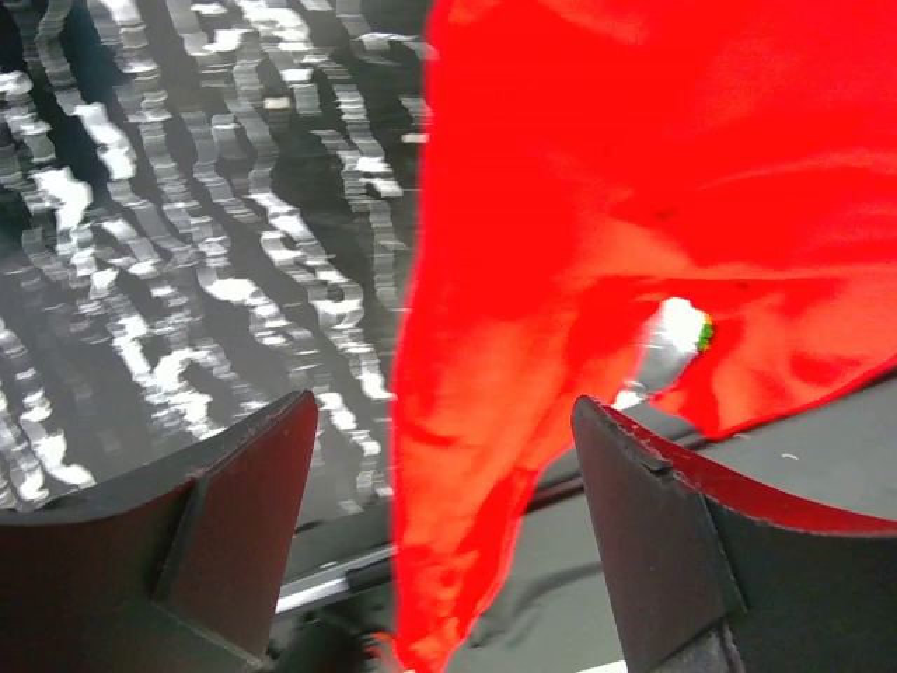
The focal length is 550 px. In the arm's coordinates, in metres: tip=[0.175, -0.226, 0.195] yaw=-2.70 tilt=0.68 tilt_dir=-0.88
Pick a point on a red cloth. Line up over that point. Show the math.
Red cloth: pixel (634, 153)
Where the gripper would land: (506, 314)
Offset right in the picture ~ 0.066 m
Offset up in the picture ~ 0.088 m
Picture right, in the arm's axes = (cos(yaw), sin(yaw)) = (cos(-2.70), sin(-2.70)) = (-0.904, -0.427)
Picture up, in the arm's axes = (-sin(yaw), cos(yaw)) = (0.427, -0.904)
Move = offset right * picture right + offset up * picture up = 0.066 * (-0.904, -0.427) + 0.088 * (0.427, -0.904) = (-0.022, -0.108) m
Target = tip + move = (0.175, -0.226) + (-0.022, -0.108) = (0.153, -0.334) m
Length of the move = sqrt((-0.022)**2 + (-0.108)**2) = 0.110 m
Lined up before moving (within 0.02 m)? 0.110 >= 0.02, so no
